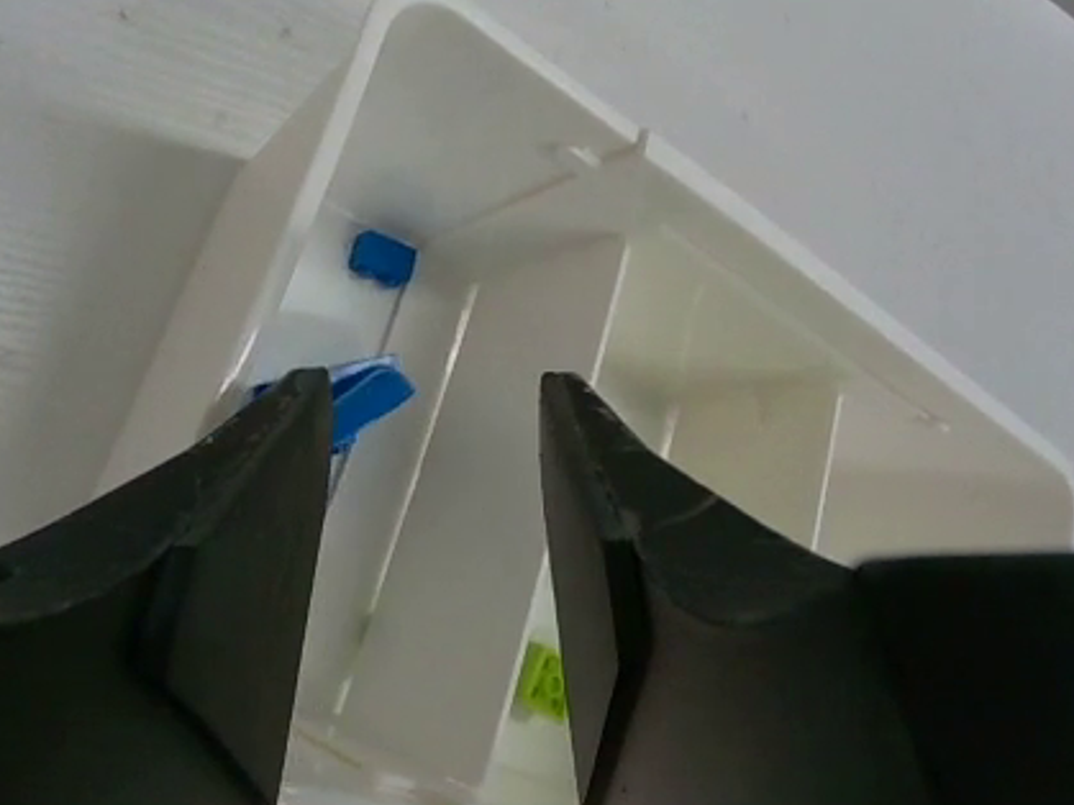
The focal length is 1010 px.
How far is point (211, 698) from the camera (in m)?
0.083
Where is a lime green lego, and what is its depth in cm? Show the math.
Position in the image: (542, 690)
Endpoints: (540, 644), (540, 713)
Size in pixels = 713 - 644 = 69 px
Actual size ~ 1.9 cm
Depth = focal length * actual size / size in pixels = 1010 * 1.9 / 69 = 27.8 cm
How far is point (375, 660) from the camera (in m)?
0.243
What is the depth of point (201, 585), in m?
0.080
